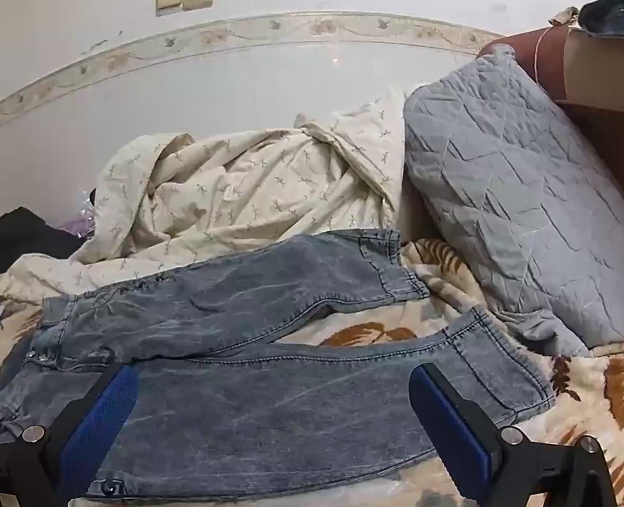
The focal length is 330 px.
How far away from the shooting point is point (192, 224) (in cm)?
57.7

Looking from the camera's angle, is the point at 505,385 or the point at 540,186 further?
the point at 540,186

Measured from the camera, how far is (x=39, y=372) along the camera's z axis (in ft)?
0.876

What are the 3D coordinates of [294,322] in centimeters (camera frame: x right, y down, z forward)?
(-2.1, 8.6, 40.2)

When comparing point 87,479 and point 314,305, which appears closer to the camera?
point 87,479

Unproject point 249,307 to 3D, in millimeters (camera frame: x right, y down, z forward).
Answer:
(-81, 71, 420)

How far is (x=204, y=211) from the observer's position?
57.3cm

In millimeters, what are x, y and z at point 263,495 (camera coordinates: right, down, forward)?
(-31, 179, 191)

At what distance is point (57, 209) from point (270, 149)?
79.9cm

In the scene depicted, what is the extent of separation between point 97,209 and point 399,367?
1.824 ft

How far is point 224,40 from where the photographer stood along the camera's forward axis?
727 millimetres

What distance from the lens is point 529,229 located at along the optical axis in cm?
38.8

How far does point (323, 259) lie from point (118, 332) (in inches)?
12.14

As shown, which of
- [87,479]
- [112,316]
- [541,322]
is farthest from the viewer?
[112,316]

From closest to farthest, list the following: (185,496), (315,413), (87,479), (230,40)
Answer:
1. (87,479)
2. (185,496)
3. (315,413)
4. (230,40)

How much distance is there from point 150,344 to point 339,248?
0.316 meters

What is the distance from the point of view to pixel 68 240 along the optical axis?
0.570 m

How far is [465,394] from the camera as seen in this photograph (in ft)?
0.933

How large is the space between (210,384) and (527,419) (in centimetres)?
32.9

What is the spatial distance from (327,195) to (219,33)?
58.5cm

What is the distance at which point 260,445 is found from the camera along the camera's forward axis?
24.3 centimetres

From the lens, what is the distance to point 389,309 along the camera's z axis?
17.74 inches

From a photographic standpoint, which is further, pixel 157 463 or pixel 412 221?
pixel 412 221
